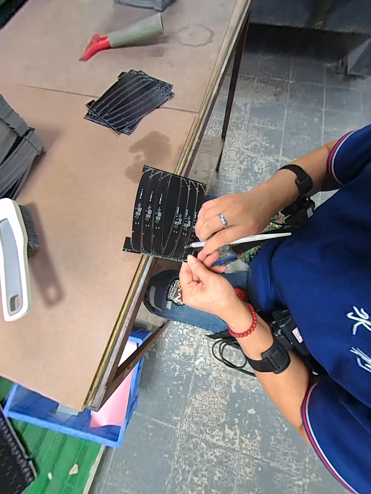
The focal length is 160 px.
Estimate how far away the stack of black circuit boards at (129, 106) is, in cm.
35.8
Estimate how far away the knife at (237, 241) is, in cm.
23.1
